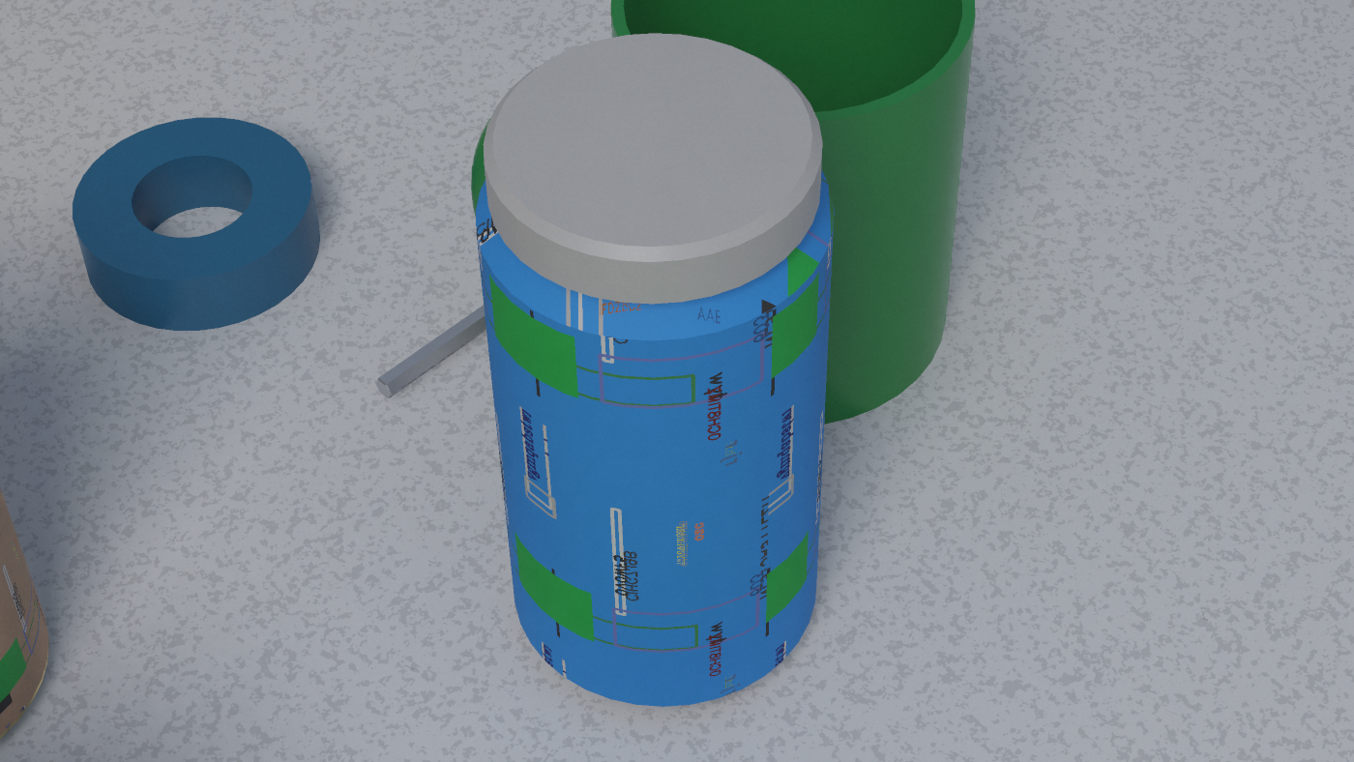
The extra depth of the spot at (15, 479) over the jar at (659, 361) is 14.0 cm.
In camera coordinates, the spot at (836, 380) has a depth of 59.9 cm.
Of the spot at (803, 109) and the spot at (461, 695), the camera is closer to the spot at (803, 109).
